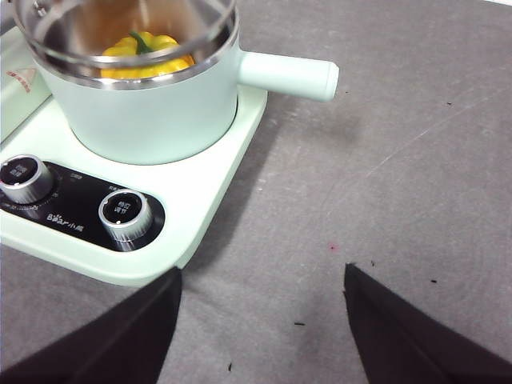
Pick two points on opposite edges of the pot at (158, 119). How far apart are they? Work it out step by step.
Actual span: about 21.4 cm
Opposite edges: (46, 82), (337, 82)
Span in the image = 337 - 46 = 291 px
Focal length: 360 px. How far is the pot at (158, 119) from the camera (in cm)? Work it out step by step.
Depth = focal length * actual span / span in the image = 360 * 21.4 / 291 = 26.5 cm
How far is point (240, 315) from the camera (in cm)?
29.3
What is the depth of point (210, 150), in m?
0.317
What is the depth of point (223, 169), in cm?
30.7
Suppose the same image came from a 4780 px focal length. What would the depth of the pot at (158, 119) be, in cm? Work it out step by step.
Depth = focal length * actual span / span in the image = 4780 * 21.4 / 291 = 351.5 cm
